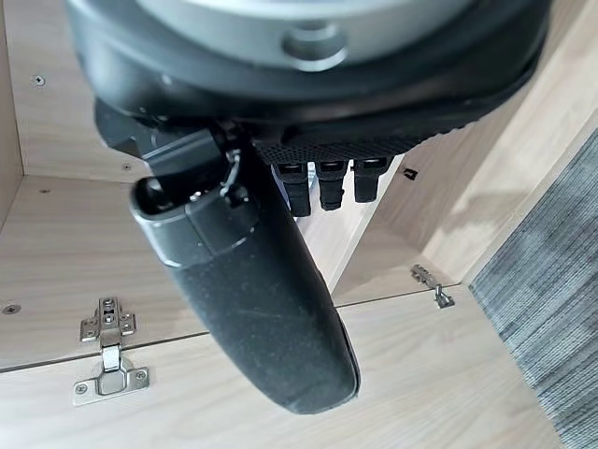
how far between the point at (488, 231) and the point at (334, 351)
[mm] That's roughly 613 millimeters.
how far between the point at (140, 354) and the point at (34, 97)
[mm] That's roughly 388 millimeters.
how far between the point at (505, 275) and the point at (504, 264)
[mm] That's roughly 25 millimeters.
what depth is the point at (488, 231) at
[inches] 22.2 inches, roughly.
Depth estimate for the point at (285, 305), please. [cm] About 6.6 centimeters.
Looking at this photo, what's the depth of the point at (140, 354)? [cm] About 28.9 centimeters from the camera.
